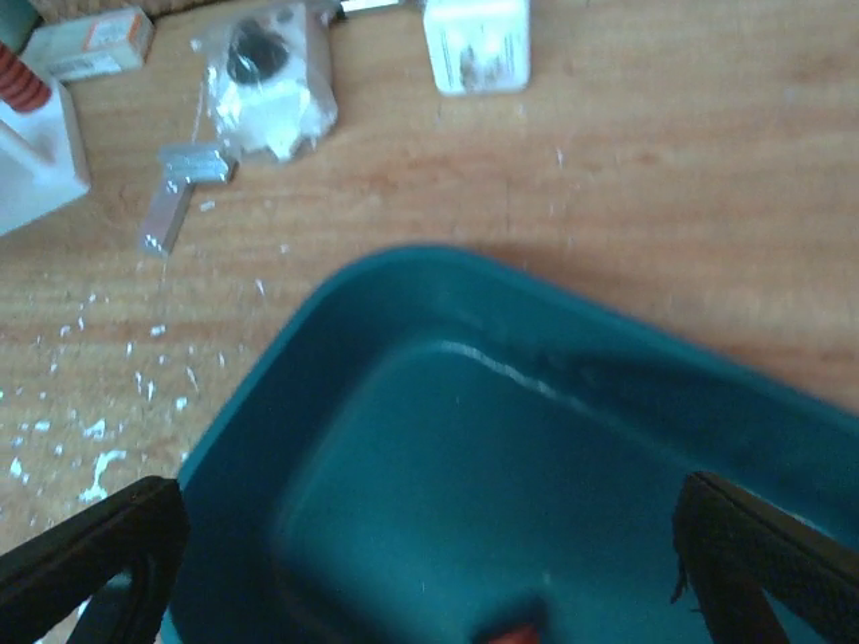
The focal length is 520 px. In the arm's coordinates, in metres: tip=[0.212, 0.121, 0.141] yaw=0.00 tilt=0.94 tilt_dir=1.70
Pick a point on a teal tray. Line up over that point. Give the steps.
Teal tray: pixel (461, 446)
Spot straight below the gripper: (490, 542)
Error right in the image ≈ -0.011 m
Error up in the image ≈ 0.039 m
Image right, in the arm's axes = (cos(yaw), sin(yaw)) = (cos(0.00), sin(0.00)) = (1.000, 0.000)
Image up, in the arm's axes = (-sin(yaw), cos(yaw)) = (0.000, 1.000)
Move = error right · image right + error up · image up = -0.011 · (1.000, 0.000) + 0.039 · (0.000, 1.000) = (-0.011, 0.039) m
Goal = tip + move = (0.212, 0.121) + (-0.011, 0.039) = (0.201, 0.160) m
Distance to move = √((-0.011)² + 0.039²) = 0.041 m
Lined up already (within 0.02 m)? 0.041 ≥ 0.02, so no
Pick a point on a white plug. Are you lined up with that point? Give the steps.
White plug: pixel (478, 39)
Spot straight below the gripper: (490, 542)
Error right in the image ≈ 0.010 m, after correcting for the viewing angle (in raw pixels, the point is left of the landing spot)
Error up in the image ≈ 0.251 m
Image right, in the arm's axes = (cos(yaw), sin(yaw)) = (cos(0.00), sin(0.00)) = (1.000, 0.000)
Image up, in the arm's axes = (-sin(yaw), cos(yaw)) = (0.000, 1.000)
Move = error right · image right + error up · image up = 0.010 · (1.000, 0.000) + 0.251 · (0.000, 1.000) = (0.010, 0.251) m
Goal = tip + move = (0.212, 0.121) + (0.010, 0.251) = (0.222, 0.372) m
Distance to move = √(0.010² + 0.251²) = 0.251 m
Lined up (within 0.02 m)? 0.251 ≥ 0.02, so no
